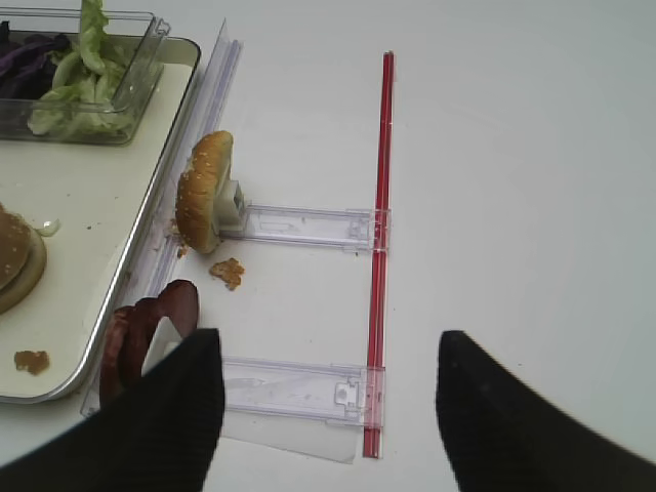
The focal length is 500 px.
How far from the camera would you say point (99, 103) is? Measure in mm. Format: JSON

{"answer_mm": 448}

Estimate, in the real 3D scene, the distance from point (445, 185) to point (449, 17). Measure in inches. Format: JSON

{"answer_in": 9.6}

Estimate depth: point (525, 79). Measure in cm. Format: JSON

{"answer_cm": 50.3}

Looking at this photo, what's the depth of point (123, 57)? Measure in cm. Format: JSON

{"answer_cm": 48.4}

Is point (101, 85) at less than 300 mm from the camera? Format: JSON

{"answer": false}

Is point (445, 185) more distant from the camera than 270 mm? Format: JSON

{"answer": true}

